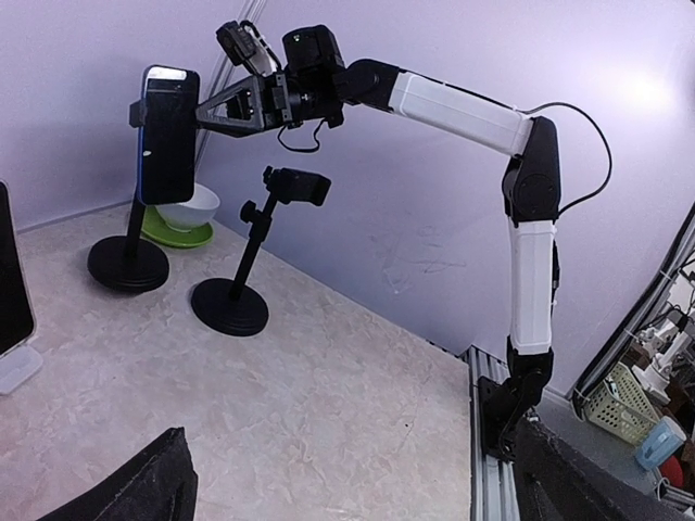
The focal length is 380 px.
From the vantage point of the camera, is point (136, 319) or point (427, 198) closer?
point (136, 319)

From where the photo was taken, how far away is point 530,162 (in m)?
0.422

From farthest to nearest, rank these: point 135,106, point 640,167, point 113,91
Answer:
1. point 640,167
2. point 113,91
3. point 135,106

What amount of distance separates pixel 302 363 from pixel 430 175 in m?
0.420

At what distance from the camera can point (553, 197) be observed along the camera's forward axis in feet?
1.403

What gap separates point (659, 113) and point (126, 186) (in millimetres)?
1051

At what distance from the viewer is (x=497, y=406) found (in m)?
0.551

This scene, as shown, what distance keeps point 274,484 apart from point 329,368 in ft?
0.698

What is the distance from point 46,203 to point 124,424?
40.4 cm

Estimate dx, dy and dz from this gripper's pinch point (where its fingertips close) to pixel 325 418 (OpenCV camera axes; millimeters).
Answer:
(-29, 134, 332)

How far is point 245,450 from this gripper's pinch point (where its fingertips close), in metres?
0.296

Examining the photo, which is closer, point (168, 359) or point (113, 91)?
point (168, 359)

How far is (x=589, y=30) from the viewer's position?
532mm

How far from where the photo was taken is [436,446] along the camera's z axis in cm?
45.8

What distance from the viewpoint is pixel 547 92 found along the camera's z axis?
0.595 metres

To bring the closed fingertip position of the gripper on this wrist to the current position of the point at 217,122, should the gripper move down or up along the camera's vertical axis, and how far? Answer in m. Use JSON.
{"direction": "up", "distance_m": 0.205}

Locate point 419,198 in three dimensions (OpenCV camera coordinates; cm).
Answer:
(13.6, -12.1, 71.9)

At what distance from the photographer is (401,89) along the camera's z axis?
1.425ft

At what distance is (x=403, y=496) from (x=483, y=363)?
0.430m

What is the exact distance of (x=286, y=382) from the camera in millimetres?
451

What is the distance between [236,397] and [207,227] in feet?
1.213

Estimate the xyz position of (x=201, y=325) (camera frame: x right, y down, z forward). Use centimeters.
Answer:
(-19.0, 8.2, 46.7)

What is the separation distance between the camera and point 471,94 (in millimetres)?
424

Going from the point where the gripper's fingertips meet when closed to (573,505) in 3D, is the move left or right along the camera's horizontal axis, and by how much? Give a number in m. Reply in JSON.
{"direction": "right", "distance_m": 0.047}

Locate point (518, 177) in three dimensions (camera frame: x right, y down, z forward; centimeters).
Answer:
(20.8, -10.2, 43.1)

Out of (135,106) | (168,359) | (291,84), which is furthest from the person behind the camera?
(291,84)

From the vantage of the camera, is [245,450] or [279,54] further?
[279,54]
